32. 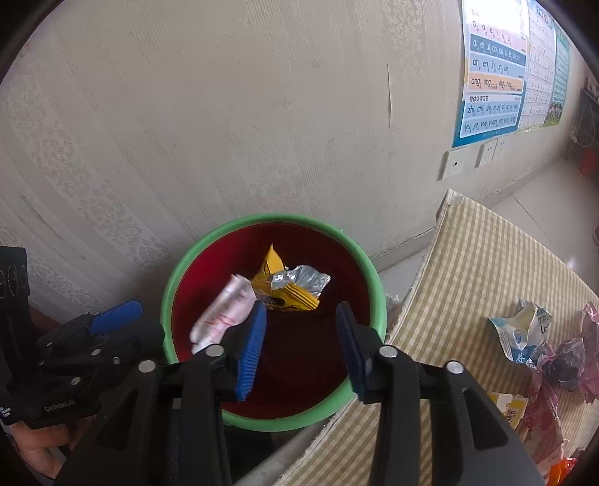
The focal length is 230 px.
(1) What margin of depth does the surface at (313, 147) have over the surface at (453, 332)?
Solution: About 13.7 cm further away.
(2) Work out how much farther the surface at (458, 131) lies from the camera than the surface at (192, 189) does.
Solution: My estimate is 6.8 cm.
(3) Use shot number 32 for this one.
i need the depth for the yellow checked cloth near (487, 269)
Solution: I'd estimate 20.5 cm.
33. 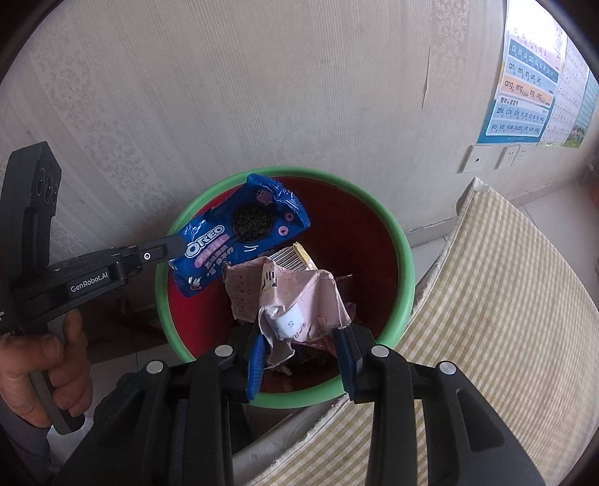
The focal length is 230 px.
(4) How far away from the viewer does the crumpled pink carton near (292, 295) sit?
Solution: The camera is 9.6 cm from the crumpled pink carton near (292, 295).
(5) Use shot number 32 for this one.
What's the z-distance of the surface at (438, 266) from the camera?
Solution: 22.4 cm, roughly.
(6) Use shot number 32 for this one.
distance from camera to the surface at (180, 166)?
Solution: The surface at (180, 166) sits about 26.7 cm away.
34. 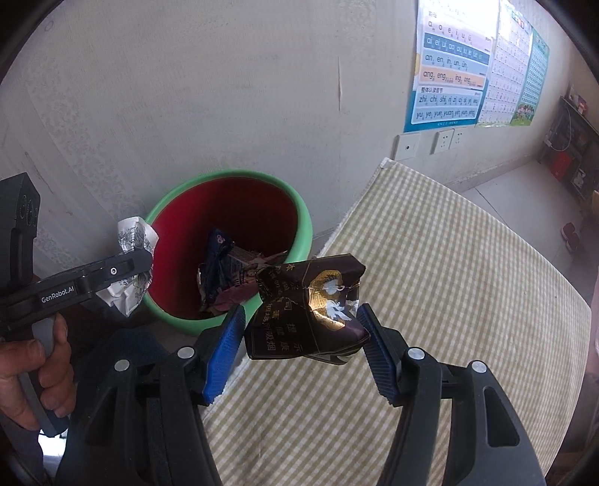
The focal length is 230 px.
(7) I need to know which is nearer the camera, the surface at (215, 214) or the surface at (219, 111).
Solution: That's the surface at (219, 111).
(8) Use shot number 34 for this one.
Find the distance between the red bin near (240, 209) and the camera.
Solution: 38.5 cm, roughly.
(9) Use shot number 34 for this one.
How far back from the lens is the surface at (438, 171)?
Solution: Around 69.8 cm.
